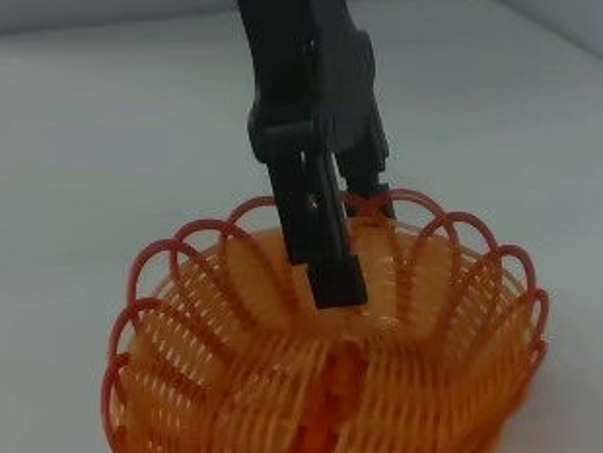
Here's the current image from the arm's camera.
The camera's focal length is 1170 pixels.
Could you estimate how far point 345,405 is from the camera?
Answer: ~343 millimeters.
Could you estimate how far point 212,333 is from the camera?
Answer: ~365 millimeters.
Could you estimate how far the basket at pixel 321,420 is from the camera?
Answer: ~338 millimeters.
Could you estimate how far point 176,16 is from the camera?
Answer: ~779 millimeters.
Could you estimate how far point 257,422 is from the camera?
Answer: ~336 millimeters.
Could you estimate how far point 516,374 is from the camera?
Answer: ~329 millimeters.
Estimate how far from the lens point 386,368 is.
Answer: ~359 millimeters.
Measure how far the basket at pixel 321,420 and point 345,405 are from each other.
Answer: ~10 millimeters.
